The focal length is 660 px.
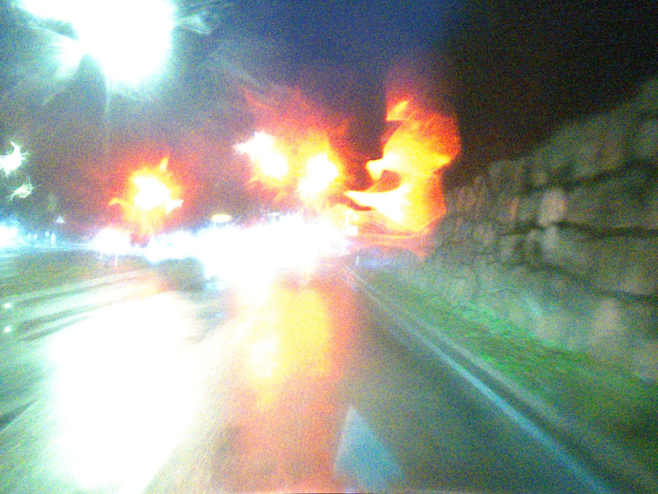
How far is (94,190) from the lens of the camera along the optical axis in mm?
63778

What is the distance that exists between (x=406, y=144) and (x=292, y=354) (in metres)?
28.5

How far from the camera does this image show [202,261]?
55.3 metres

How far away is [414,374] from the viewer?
784 centimetres

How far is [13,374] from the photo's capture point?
725 centimetres

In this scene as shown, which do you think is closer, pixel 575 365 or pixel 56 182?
pixel 575 365

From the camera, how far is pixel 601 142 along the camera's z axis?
8215mm

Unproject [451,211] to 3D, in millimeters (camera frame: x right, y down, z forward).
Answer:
(3024, -837, 16376)

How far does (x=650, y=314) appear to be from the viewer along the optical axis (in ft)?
21.2

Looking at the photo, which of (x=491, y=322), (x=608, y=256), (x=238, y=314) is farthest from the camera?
(x=238, y=314)

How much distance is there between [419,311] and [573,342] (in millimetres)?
5857

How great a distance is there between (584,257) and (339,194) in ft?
126

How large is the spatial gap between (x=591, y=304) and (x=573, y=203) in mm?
1483

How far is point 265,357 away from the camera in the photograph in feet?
28.5

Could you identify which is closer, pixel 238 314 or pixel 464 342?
pixel 464 342

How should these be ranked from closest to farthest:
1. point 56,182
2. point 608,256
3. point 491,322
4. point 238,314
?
point 608,256 < point 491,322 < point 238,314 < point 56,182

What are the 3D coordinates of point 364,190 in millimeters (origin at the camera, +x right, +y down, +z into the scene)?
(2522, -3760, 46462)

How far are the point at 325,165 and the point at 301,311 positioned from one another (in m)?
32.3

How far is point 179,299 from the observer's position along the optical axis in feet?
53.8

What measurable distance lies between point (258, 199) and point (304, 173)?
10793 mm

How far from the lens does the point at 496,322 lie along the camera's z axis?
35.4ft

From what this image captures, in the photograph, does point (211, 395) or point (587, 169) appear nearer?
point (211, 395)

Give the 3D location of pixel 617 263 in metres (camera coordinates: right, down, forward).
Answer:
(3.14, 0.17, 7.23)
